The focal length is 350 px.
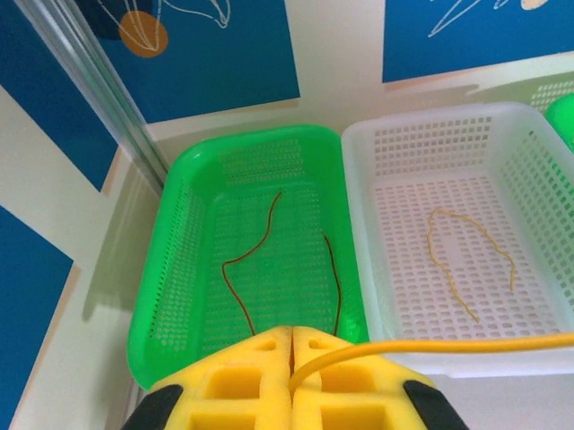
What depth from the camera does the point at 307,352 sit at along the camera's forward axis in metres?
0.076

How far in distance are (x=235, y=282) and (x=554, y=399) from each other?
0.388m

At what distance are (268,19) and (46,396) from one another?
497 mm

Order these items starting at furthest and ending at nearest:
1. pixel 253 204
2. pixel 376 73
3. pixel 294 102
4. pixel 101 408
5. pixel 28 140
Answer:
pixel 253 204, pixel 294 102, pixel 376 73, pixel 101 408, pixel 28 140

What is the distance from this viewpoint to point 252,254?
1.724 feet

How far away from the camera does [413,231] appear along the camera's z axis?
0.499 m

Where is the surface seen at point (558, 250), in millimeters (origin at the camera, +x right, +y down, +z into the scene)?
(320, 43, 413)

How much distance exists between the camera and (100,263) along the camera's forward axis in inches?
18.29

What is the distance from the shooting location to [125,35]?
1.498 ft

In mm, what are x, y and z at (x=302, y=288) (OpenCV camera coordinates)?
(21, 101, 479)

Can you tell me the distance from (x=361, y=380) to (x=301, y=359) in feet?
0.042

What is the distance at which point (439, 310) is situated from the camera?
16.83 inches

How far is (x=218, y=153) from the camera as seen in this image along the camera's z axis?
1.851ft

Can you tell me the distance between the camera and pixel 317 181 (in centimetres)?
58.2

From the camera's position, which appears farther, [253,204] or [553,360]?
[253,204]

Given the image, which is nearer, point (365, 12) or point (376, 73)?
point (365, 12)

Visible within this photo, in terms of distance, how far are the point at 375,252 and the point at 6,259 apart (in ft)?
1.340
